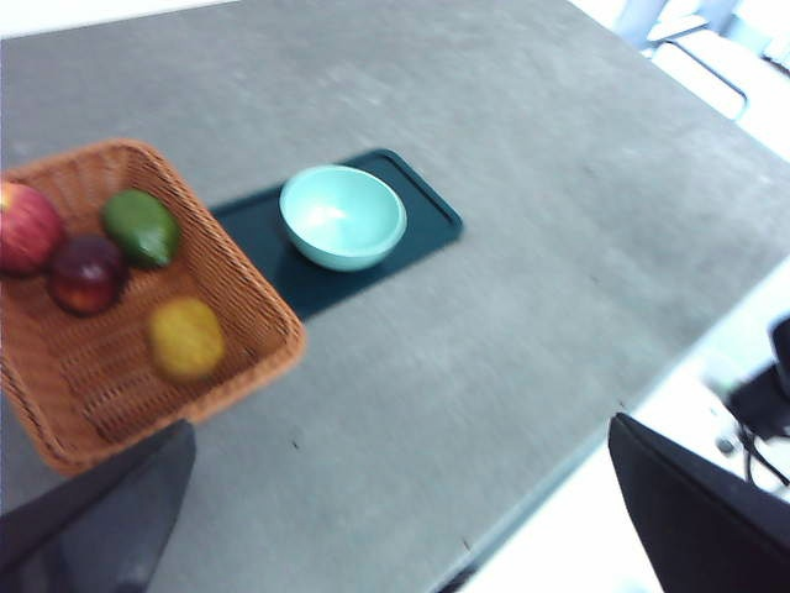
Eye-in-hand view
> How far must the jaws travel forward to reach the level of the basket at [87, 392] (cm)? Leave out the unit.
28.2
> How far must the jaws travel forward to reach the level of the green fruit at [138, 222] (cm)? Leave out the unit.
36.7
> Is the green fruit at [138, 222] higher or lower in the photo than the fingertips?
higher
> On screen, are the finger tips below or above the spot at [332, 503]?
above
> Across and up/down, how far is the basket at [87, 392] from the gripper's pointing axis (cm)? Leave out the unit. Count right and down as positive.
(-25.0, 15.3)
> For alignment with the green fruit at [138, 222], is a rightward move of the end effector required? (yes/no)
no
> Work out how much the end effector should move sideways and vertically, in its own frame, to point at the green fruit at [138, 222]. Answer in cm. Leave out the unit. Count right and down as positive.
(-22.8, 3.8)
